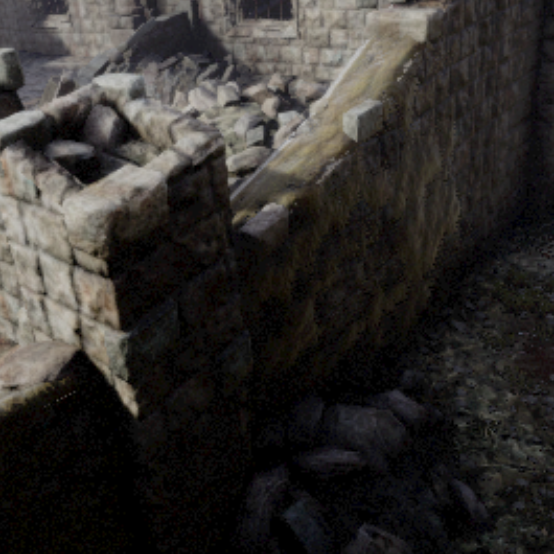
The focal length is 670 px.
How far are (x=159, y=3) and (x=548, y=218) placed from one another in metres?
10.3

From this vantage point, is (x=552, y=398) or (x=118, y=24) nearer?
(x=552, y=398)

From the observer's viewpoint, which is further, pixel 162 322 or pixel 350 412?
pixel 350 412

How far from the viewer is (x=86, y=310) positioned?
5006mm

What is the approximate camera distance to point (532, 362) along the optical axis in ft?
32.1

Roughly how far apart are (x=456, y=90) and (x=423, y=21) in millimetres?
1531

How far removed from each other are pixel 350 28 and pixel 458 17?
16.3ft

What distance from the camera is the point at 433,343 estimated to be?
1014cm

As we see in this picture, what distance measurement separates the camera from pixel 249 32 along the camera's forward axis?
49.6ft

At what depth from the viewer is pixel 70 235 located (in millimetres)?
4615

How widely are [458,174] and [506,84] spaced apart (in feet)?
6.06

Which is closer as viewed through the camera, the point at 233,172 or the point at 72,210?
the point at 72,210

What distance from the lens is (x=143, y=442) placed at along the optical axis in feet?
18.0

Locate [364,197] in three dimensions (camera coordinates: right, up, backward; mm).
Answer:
(990, 964, -8149)

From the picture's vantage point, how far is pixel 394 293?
926 centimetres

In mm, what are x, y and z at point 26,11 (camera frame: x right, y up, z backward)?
(-8070, 8602, -19812)

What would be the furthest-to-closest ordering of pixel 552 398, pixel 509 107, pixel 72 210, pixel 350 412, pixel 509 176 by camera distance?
1. pixel 509 176
2. pixel 509 107
3. pixel 552 398
4. pixel 350 412
5. pixel 72 210

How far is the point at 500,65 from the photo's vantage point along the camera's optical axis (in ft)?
34.6

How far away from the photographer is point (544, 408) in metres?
9.09

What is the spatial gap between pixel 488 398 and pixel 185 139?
5828 mm

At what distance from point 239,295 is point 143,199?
1659mm

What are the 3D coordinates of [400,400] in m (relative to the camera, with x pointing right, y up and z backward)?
(1.35, -1.38, -8.45)

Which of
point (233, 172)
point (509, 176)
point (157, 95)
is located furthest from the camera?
point (157, 95)
